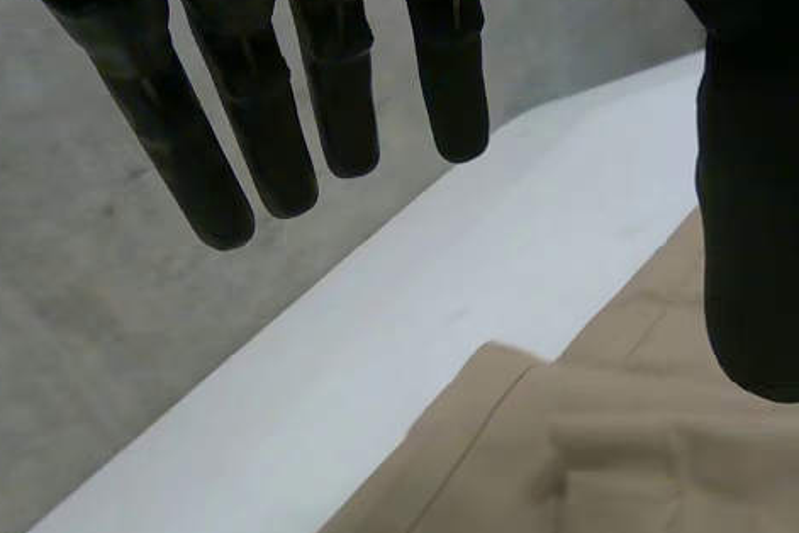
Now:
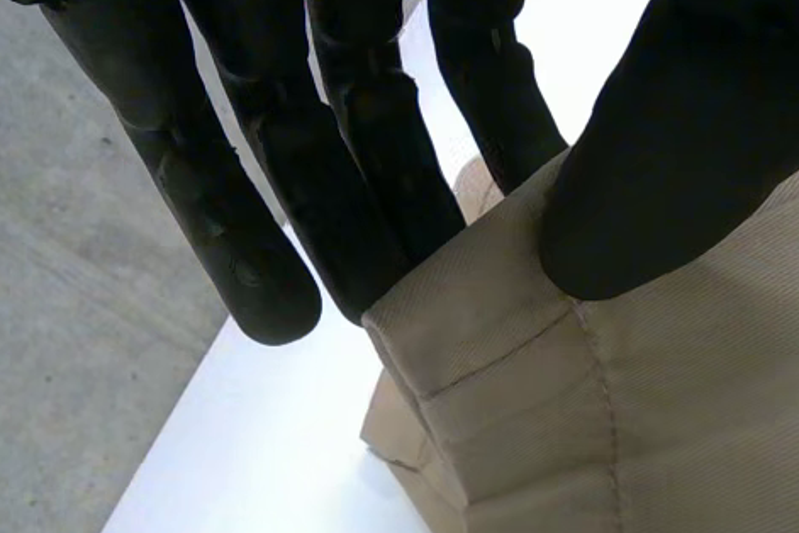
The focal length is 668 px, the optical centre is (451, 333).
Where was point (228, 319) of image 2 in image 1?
[162, 416]
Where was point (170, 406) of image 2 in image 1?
[68, 491]
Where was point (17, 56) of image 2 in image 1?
[55, 113]
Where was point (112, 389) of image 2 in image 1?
[13, 457]
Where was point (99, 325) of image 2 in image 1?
[27, 386]
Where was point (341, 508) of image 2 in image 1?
out of view
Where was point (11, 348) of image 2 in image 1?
out of view
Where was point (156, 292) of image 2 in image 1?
[100, 369]
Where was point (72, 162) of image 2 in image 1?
[66, 221]
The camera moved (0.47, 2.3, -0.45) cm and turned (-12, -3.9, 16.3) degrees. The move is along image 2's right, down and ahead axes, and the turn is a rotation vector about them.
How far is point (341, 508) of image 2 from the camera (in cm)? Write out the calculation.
Match in image 1: out of view, so can't triangulate
Depth: about 28.2 cm
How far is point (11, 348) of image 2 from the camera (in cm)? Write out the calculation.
Match in image 1: out of view, so can't triangulate
Depth: about 46.1 cm
